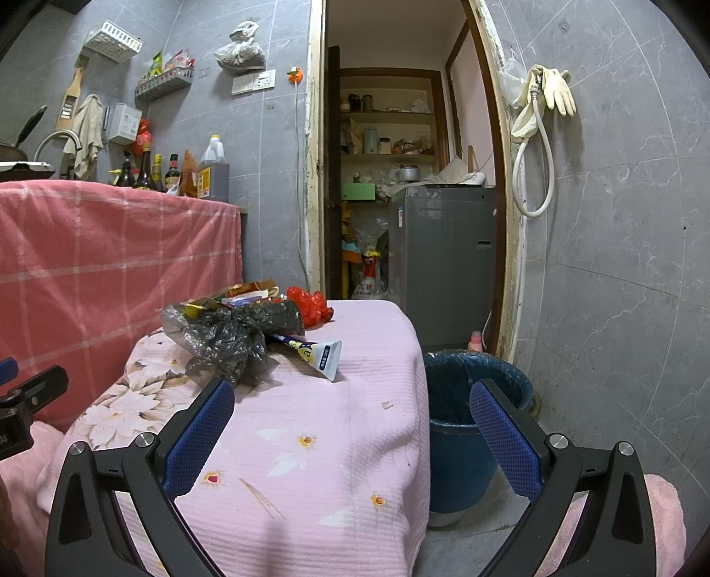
farther of the spot at pixel column 155, row 376 and the spot at pixel column 576, row 294: The spot at pixel column 576, row 294
how much farther the spot at pixel column 472, row 348 is than the spot at pixel column 581, row 259: 438 mm
line length the spot at pixel column 576, row 294 to the spot at pixel column 419, row 232: 738 mm
